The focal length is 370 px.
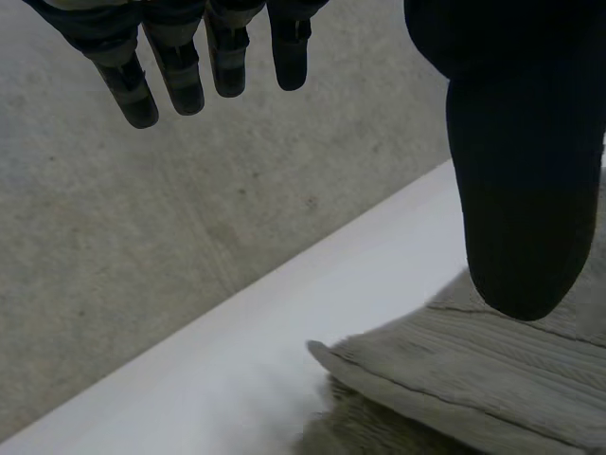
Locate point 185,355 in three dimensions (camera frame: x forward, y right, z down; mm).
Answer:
(501, -161, 169)

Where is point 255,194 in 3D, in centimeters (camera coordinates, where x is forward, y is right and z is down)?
(67.1, -8.8, -6.5)

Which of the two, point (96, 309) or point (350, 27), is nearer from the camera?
point (96, 309)

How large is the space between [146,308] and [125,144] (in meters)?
0.259

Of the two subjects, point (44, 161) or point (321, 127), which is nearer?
point (44, 161)

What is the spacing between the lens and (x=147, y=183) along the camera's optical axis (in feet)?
1.934

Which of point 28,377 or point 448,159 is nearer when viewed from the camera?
point 28,377

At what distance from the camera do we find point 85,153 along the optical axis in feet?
1.809

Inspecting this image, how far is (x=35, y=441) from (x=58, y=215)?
0.294m

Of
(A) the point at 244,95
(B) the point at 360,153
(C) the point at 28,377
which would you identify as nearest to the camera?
(C) the point at 28,377

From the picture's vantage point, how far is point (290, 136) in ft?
2.319

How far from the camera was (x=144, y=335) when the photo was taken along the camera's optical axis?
1.902ft

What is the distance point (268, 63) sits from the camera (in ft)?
2.264

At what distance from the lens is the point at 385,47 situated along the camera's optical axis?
2.698ft

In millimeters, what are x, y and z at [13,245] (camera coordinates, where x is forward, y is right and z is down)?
(509, -401, 20)

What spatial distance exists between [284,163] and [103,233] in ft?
1.077

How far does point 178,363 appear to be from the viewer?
0.484 m

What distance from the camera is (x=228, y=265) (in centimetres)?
64.5

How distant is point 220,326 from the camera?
1.781ft

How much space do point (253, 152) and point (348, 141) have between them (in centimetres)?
21.2

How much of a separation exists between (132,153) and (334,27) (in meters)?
0.481

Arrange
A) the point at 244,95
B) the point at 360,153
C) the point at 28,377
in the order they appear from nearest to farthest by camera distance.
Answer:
1. the point at 28,377
2. the point at 244,95
3. the point at 360,153

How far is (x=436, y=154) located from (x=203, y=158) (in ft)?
1.804
